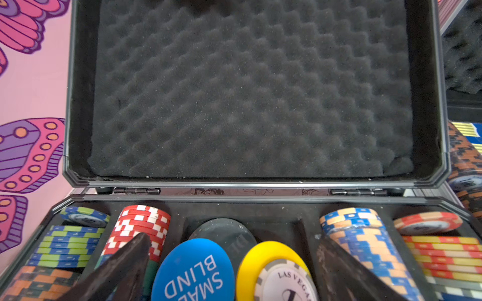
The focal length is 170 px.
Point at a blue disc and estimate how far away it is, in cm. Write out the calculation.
Location: (192, 271)
Edges: (158, 269), (233, 269)
Span in pixels = 233 − 158 = 75 px
Real span ≈ 4.6 cm
Depth = focal length × real span / span in pixels = 170 × 4.6 / 75 = 10.4 cm
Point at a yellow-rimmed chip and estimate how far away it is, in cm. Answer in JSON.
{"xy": [279, 276], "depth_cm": 10.0}
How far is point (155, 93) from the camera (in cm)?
16.9
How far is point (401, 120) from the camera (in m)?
0.154
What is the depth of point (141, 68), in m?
0.171
